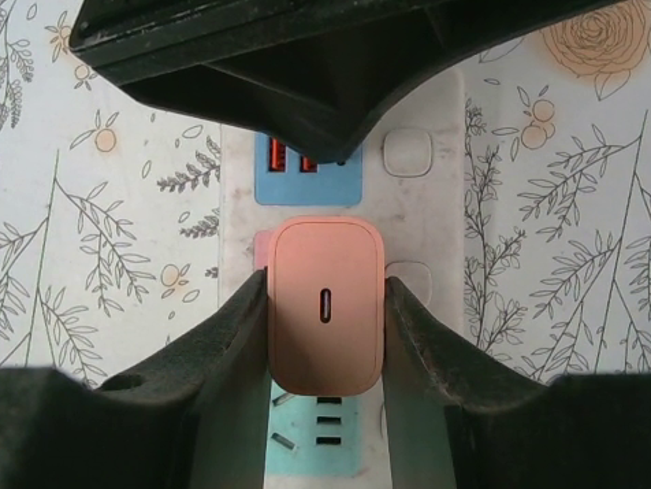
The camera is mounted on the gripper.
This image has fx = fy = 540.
[request] Which is the more distant of point (545, 315) and the strip at (428, 248)?
[reply] point (545, 315)
[request] Estimate, in the real 3D scene, the distance from the strip at (428, 248) to the pink plug at (327, 343). Give it in centimeters. Leave out the unit.
[reply] 6
[request] Relative to the camera, is the blue panel at (305, 171) farther off than the pink plug at (327, 343)? Write 1 for yes and 0 for no.
[reply] 1
[request] Of the two, point (596, 423) and point (498, 218), which one is farther back?
[reply] point (498, 218)
[request] does point (25, 152) sit closer to the lens than point (311, 47) does
Write 1 for yes and 0 for no.
[reply] 0
[request] Quick check: how far is the blue panel at (305, 171) from point (311, 47) (centimeters)? Leave out the unit.
[reply] 6
[request] Depth of point (274, 245) from the viewer (centimeters)? Leave out the unit.
[reply] 13
[request] Please report the distance between the lens and point (111, 367). Give it in centimeters. Leave out the unit.
[reply] 20
